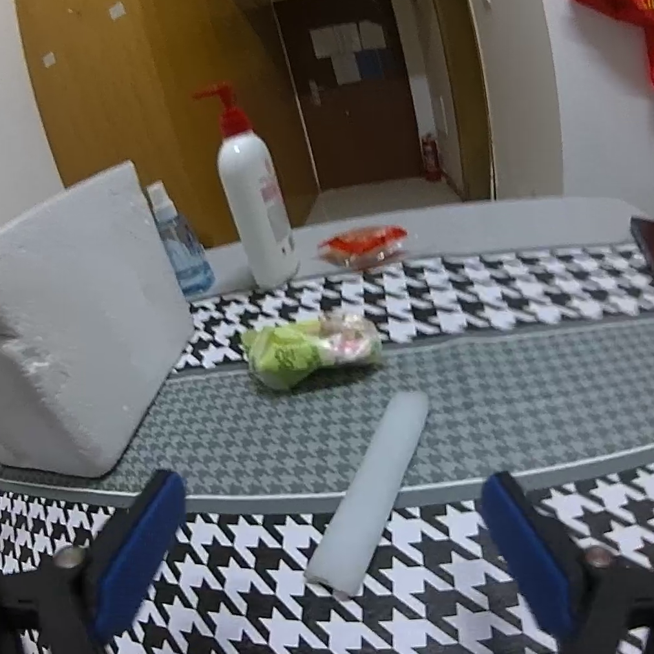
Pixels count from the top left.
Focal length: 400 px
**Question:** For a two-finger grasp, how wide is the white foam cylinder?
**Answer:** 0.022 m

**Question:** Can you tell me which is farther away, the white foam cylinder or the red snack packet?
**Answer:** the red snack packet

